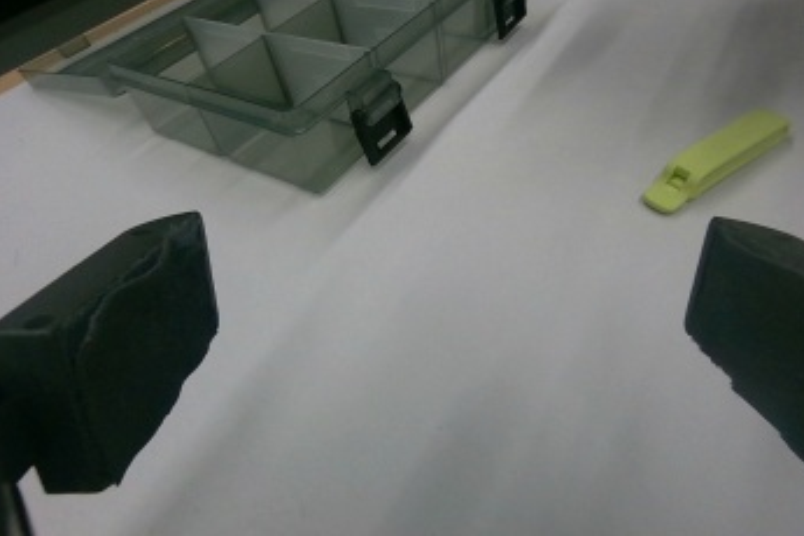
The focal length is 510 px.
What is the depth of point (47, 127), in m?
0.29
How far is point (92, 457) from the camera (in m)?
0.06
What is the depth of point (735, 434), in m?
0.12
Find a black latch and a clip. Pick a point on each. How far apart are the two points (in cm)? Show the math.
Black latch: pixel (378, 110), depth ~ 20.4 cm
Clip: pixel (749, 136), depth ~ 18.3 cm
Difference in the image plane ~ 13.8 cm
Depth difference = 20.4 - 18.3 = 2.1 cm
Distance = sqrt(difference in the image plane**2 + depth difference**2) = sqrt(13.8**2 + 2.1**2) = 14.0 cm
